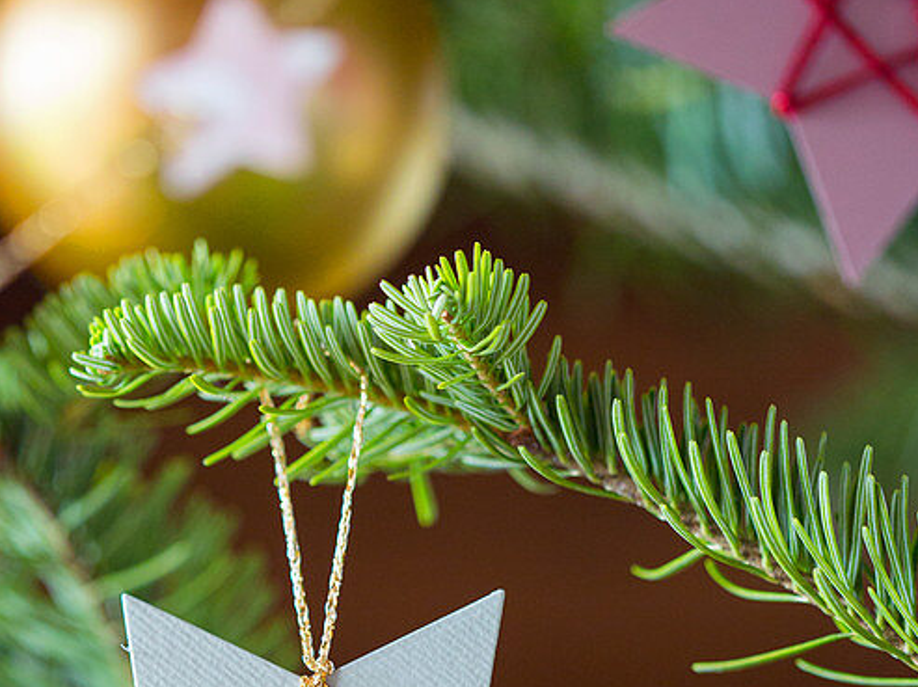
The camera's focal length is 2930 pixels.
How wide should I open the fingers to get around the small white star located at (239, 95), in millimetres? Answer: about 27mm
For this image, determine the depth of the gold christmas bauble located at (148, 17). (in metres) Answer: about 0.400m
